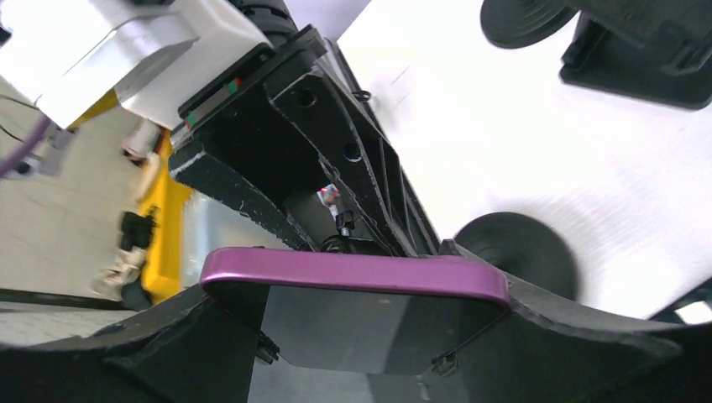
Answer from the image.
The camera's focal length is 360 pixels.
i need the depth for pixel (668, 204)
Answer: I'd estimate 260 mm.
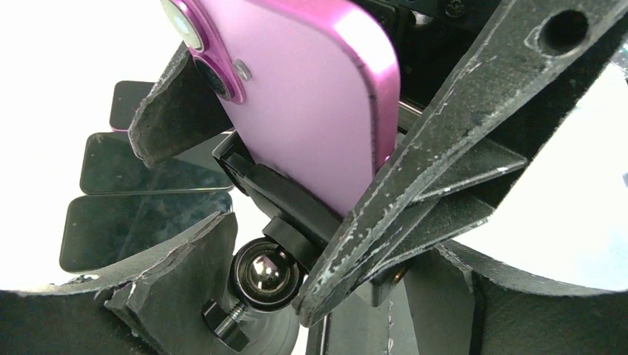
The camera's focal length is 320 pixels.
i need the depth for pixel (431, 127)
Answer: I'd estimate 70 mm.
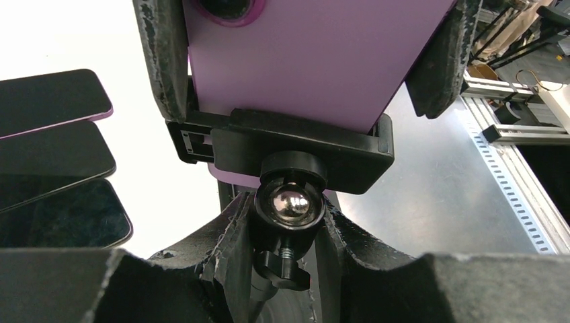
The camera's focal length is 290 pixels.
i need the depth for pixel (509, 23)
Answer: I'd estimate 1772 mm.
